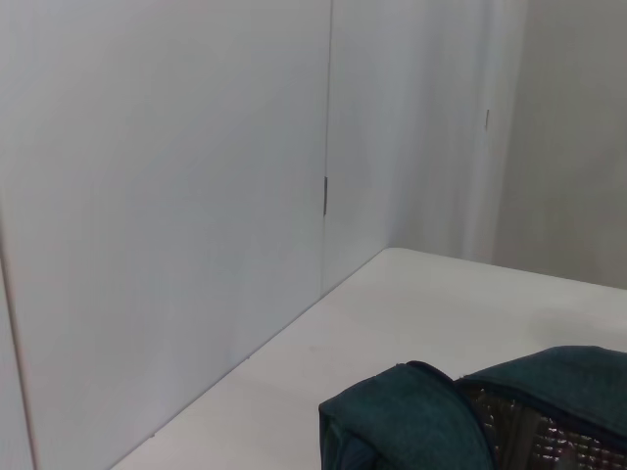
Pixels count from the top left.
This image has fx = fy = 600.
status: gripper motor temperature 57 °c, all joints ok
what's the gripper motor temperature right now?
57 °c
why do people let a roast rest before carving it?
resting helps the meat hold on to its juices, so it stays moist when you slice it.
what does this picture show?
a dark teal fabric item, apparently a bag with a dark mesh or shiny inside, sits at the lower right on a white surface beside plain pale panels.
Please give distance of the pale wall at (167, 196) from the spot at (153, 286). Measure in centimeters. Roughly is fine. Write numbers in words.
Seven centimetres
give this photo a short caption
teal fabric on a white surface
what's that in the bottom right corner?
a dark teal fabric item, maybe an open bag
Tell me the depth offset from the pale wall at (167, 196) to the spot at (353, 209). Measure in centimeters. Roughly is fine. Write numbers in words.
Thirty centimetres
